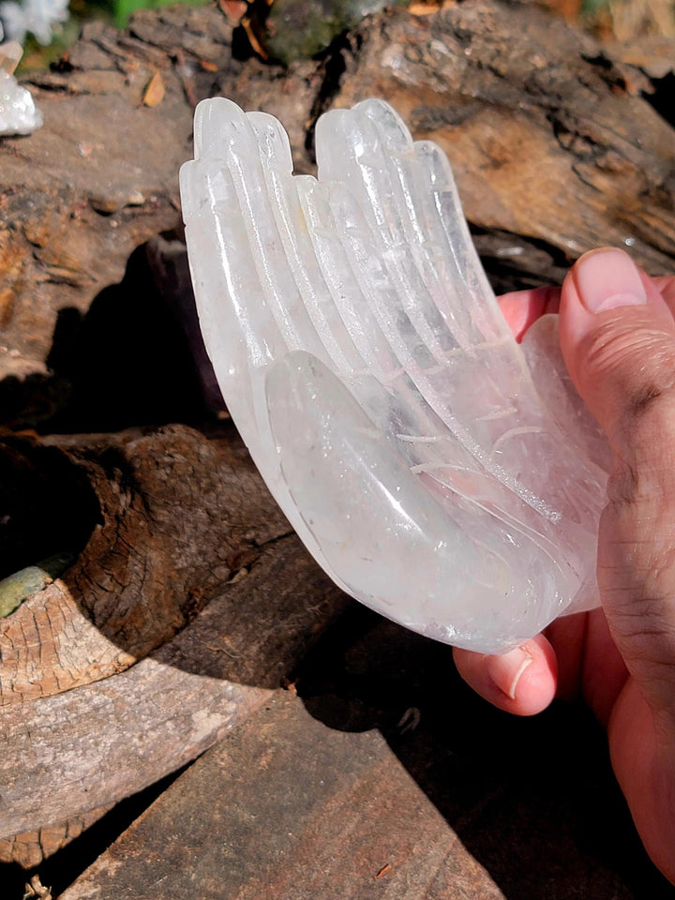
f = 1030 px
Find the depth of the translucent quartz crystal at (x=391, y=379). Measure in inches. 8.1 in
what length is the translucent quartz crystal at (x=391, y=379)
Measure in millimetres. 115 mm
